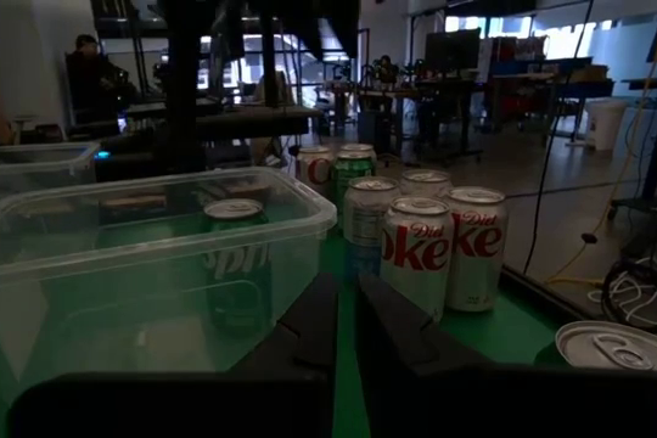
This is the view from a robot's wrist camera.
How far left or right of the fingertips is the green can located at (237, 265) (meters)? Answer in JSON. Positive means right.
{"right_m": -0.050}
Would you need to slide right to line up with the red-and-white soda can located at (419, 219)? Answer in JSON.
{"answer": true}
